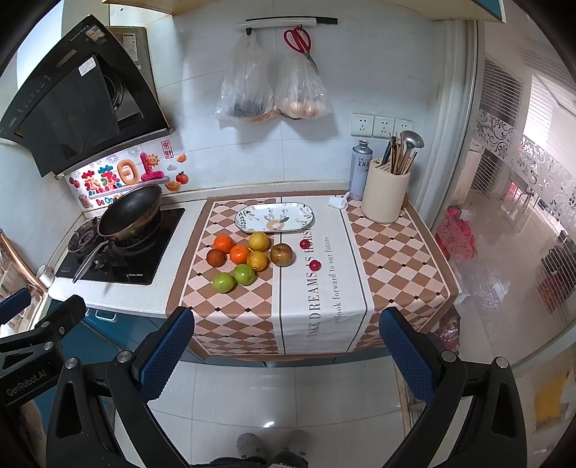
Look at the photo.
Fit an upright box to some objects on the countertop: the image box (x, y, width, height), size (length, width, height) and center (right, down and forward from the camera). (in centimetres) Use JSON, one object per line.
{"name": "green fruit", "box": [212, 273, 23, 20], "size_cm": [5.6, 4.4, 4.0], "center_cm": [-17.4, 13.8, 58.1]}
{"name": "green fruit", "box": [233, 264, 23, 21], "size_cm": [5.4, 4.0, 4.5], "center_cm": [-11.6, 11.8, 59.6]}
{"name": "yellow fruit", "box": [246, 251, 21, 21], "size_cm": [5.0, 4.5, 4.9], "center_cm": [-8.6, 8.5, 62.6]}
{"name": "brown round fruit", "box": [270, 243, 23, 24], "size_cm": [5.7, 5.2, 5.4], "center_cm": [-1.8, 6.8, 63.6]}
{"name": "orange fruit", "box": [230, 245, 19, 20], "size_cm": [5.2, 4.7, 4.5], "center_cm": [-14.1, 6.9, 65.0]}
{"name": "brown round fruit", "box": [206, 248, 20, 19], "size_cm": [4.7, 3.8, 4.2], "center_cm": [-21.6, 7.8, 64.8]}
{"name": "yellow fruit", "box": [249, 232, 20, 20], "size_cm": [4.7, 4.0, 5.8], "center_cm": [-8.7, 3.4, 67.4]}

